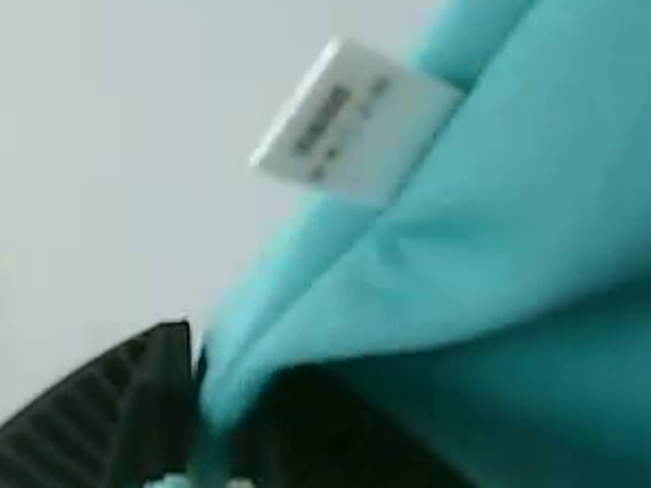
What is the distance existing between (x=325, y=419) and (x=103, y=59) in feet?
1.53

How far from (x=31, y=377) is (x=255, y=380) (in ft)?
1.85

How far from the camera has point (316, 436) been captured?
0.12m

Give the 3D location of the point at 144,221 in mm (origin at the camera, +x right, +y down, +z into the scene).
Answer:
(-113, -14, 607)

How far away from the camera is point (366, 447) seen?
11.2cm

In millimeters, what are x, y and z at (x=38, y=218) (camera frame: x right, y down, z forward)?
(-176, -15, 592)

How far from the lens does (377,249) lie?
124mm

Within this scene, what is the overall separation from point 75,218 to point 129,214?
33 millimetres

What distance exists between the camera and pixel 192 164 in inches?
23.49

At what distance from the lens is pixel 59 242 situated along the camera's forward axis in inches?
23.77

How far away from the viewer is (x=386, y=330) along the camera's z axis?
12.4cm

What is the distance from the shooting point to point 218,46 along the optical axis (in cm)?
55.8

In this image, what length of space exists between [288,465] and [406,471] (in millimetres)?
13

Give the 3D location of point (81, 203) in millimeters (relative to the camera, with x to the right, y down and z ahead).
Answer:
(-149, -24, 593)

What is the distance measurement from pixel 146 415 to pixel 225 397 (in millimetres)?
11

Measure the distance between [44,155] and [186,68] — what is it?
0.10 meters

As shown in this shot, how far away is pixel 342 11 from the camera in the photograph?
1.825 ft

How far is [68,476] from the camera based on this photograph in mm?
101
